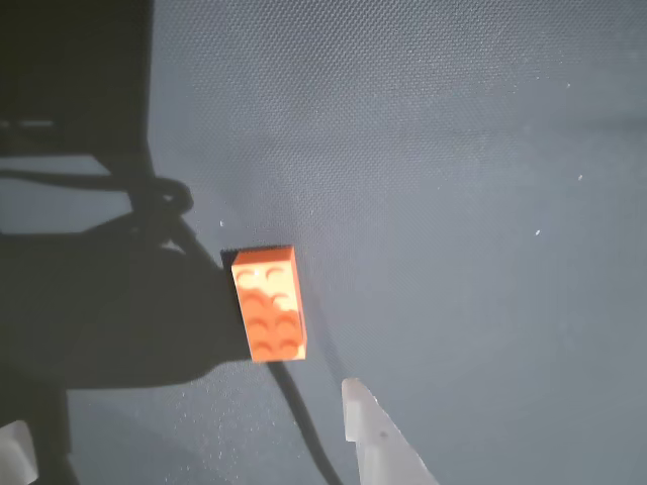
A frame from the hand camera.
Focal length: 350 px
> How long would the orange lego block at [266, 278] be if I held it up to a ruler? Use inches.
Estimated 1.3 in.
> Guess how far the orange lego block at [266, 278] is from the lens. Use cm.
Somewhere near 9.8 cm.
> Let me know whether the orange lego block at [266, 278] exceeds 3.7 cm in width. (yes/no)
No
